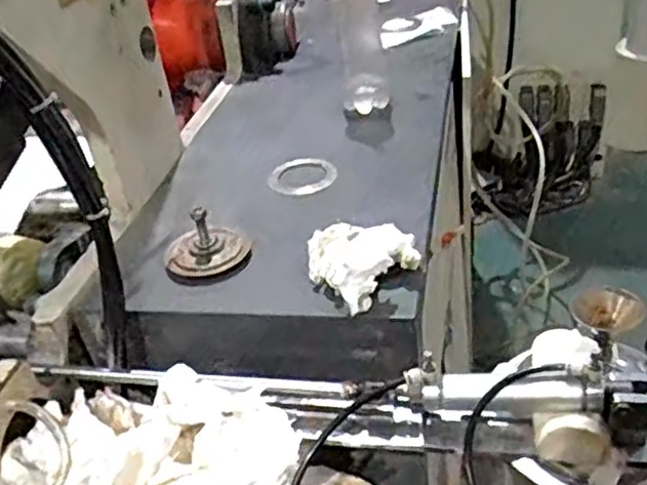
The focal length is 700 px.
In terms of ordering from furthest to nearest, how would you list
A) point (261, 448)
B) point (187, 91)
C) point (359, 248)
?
1. point (187, 91)
2. point (359, 248)
3. point (261, 448)

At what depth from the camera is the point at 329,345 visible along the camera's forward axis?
783mm

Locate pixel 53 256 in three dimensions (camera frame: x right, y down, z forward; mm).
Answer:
(-362, 20, 970)

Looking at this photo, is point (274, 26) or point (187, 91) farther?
point (187, 91)

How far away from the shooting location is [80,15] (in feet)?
2.737

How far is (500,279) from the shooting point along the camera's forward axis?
250.2 cm

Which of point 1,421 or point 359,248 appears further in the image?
point 359,248

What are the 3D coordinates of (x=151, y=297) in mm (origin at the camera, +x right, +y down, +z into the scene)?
(-203, 66, 843)

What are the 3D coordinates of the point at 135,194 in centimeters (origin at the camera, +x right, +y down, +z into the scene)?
(-25.4, -6.5, 97.5)

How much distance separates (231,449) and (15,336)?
0.363 metres

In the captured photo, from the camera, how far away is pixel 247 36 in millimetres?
1348

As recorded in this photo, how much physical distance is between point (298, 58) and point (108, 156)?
0.628m

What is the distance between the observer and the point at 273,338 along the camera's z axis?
0.798 meters

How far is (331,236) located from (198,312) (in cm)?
17.4

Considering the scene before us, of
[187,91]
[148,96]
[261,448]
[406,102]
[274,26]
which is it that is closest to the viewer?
[261,448]

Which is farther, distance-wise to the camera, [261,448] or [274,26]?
[274,26]

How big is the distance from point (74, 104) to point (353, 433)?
0.497m

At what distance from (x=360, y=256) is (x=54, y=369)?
35.9 centimetres

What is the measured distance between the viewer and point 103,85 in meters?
0.889

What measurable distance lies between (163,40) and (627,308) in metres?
1.033

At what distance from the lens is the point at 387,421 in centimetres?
73.5

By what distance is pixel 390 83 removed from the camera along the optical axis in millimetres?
1197

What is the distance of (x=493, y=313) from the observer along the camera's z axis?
2.307 m
